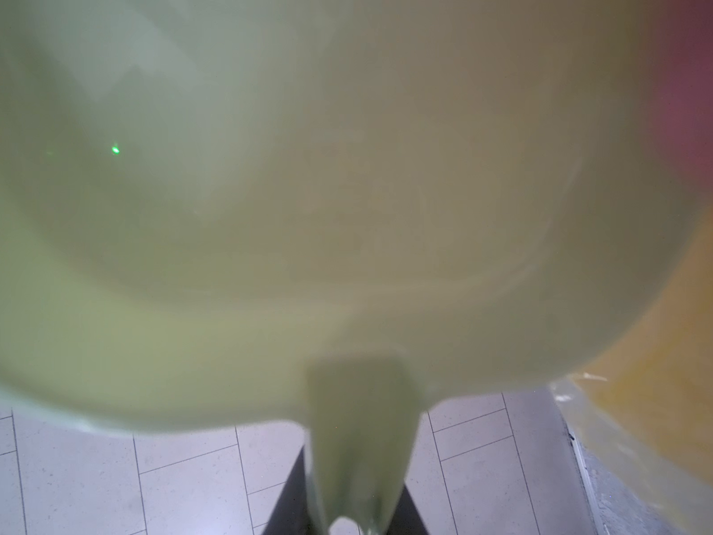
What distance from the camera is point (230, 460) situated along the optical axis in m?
0.355

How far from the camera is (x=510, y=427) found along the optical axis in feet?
1.414

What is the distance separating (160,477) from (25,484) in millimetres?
148

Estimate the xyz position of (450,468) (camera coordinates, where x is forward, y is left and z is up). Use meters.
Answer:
(0.404, -0.128, -0.258)

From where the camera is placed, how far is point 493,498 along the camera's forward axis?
40.9 cm

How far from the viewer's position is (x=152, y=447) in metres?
0.340

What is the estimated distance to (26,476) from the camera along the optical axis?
31.0cm

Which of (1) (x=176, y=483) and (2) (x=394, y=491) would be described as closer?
(2) (x=394, y=491)

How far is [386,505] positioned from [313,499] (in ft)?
0.053

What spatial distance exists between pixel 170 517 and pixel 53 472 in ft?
0.473

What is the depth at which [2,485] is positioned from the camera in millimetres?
304

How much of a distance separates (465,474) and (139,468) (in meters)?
0.420

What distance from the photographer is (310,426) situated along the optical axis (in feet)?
0.233

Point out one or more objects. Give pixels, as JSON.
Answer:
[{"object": "pale green dustpan", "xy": [250, 208]}]

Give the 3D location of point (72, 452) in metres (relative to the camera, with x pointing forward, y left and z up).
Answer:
(0.323, 0.338, -0.205)

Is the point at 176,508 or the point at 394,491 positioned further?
the point at 176,508

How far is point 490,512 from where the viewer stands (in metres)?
0.405
